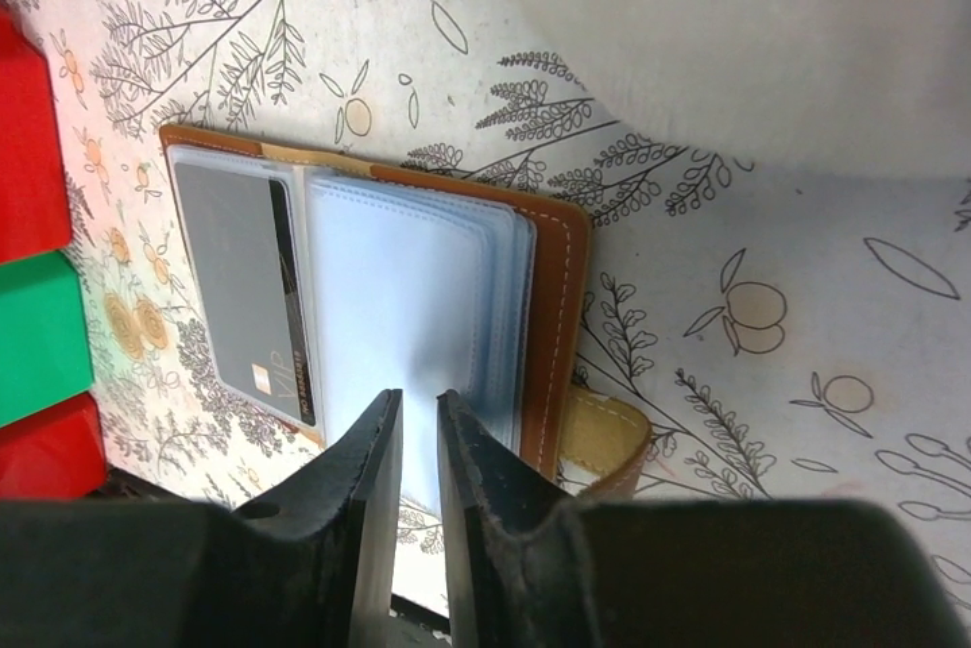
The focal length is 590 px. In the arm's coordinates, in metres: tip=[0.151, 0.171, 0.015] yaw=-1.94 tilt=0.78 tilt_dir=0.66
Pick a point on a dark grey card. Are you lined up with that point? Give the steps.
Dark grey card: at (236, 205)
Where the gripper would land if it went straight down: (453, 378)
Gap right in the image: about -0.078 m
Gap up in the image: about 0.035 m
Image right, in the arm's axes = (cos(yaw), sin(yaw)) = (cos(-1.94), sin(-1.94)) = (-0.361, -0.933)
Image up, in the arm's axes = (-sin(yaw), cos(yaw)) = (0.933, -0.361)
Move = gap right * image right + gap up * image up = -0.078 * (-0.361, -0.933) + 0.035 * (0.933, -0.361) = (0.061, 0.060) m
Target = tip + move = (0.151, 0.171) + (0.061, 0.060) = (0.212, 0.231) m
Distance to move = sqrt(0.061^2 + 0.060^2) = 0.086 m
Lined up (within 0.02 m)? 0.086 >= 0.02, so no
